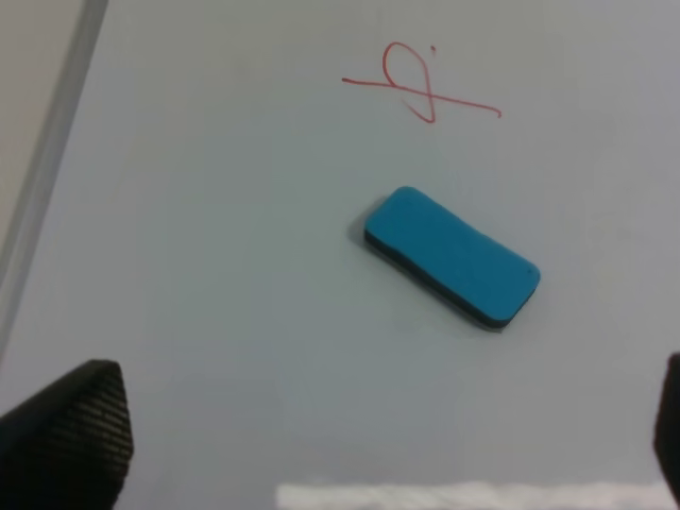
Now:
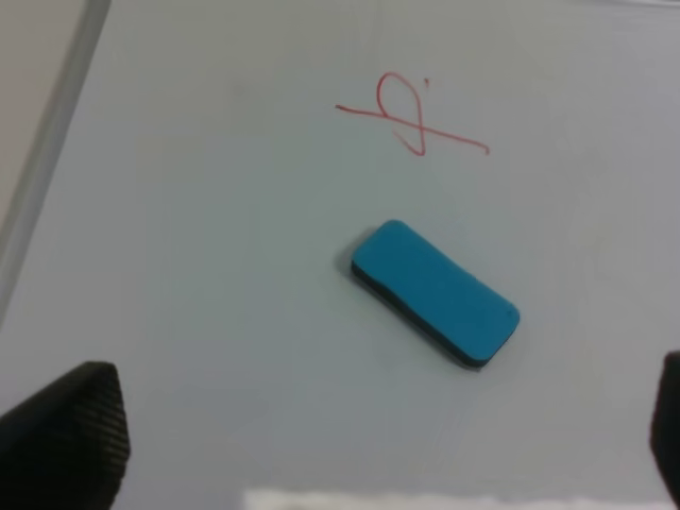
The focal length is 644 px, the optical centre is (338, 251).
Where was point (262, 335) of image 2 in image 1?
[280, 308]
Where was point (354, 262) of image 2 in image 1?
[367, 231]
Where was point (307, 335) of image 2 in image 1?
[325, 306]
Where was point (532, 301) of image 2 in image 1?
[552, 260]
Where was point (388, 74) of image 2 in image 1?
[393, 44]
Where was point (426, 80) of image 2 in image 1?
[433, 48]
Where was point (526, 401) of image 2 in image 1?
[551, 360]
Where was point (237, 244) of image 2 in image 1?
[250, 220]
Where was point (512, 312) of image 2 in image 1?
[532, 271]
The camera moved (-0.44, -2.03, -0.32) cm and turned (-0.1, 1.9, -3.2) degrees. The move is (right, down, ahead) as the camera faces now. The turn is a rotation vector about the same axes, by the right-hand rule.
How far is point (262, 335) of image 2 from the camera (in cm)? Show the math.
Same point in image 1: (280, 308)
Lens distortion: small
With the camera's turn undone = (280, 308) rotated by (0.1, -1.9, 3.2) degrees = (255, 303)
Disparity in y = 303 - 335 = -32 px
Pixels from centre = 303 - 251 = 52 px
Depth = (focal length * move down - pixels from centre * move ahead) / disparity = (644 * (-2.03) - 52 * (-0.32)) / (-32) = (-1307.32 - (-16.64)) / (-32) = -1290.68 / (-32) = 40.3 cm
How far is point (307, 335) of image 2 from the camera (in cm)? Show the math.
Same point in image 1: (325, 306)
Lens distortion: small
With the camera's turn undone = (325, 306) rotated by (0.1, -1.9, 3.2) degrees = (301, 304)
Disparity in y = 304 - 335 = -31 px
Pixels from centre = 304 - 251 = 53 px
Depth = (focal length * move down - pixels from centre * move ahead) / disparity = (644 * (-2.03) - 53 * (-0.32)) / (-31) = (-1307.32 - (-16.96)) / (-31) = -1290.36 / (-31) = 41.6 cm
